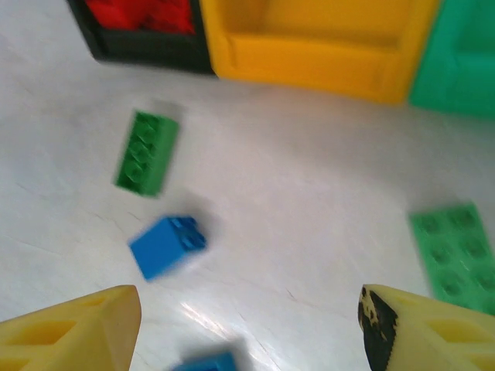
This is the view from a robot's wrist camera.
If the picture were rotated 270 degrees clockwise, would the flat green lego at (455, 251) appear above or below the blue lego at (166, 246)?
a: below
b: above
b

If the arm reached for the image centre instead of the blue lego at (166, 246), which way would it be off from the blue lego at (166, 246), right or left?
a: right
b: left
a

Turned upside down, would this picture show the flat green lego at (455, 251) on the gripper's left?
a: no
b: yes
b

